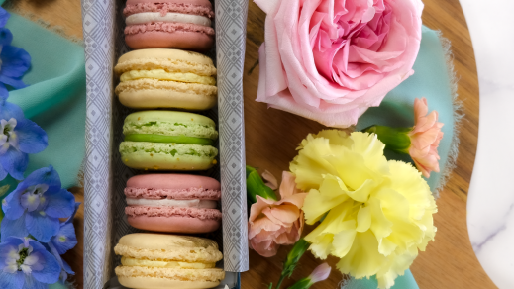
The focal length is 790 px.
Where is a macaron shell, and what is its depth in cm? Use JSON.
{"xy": [163, 281], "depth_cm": 34.1}
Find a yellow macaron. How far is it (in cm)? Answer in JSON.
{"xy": [167, 262], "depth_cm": 34.7}
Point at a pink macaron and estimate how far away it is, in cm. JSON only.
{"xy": [172, 203], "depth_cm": 34.9}
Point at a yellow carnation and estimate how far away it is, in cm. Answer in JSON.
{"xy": [362, 205], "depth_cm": 35.4}
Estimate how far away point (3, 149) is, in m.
0.365
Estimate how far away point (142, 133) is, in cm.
35.2
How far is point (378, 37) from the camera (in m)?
0.359
